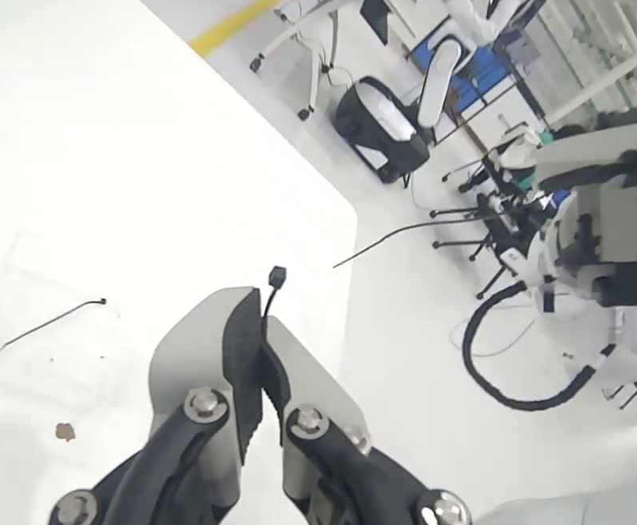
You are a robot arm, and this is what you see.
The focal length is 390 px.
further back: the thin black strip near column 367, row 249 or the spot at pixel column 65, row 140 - The thin black strip near column 367, row 249
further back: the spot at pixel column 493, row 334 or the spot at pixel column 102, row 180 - The spot at pixel column 493, row 334
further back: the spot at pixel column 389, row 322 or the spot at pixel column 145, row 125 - The spot at pixel column 389, row 322
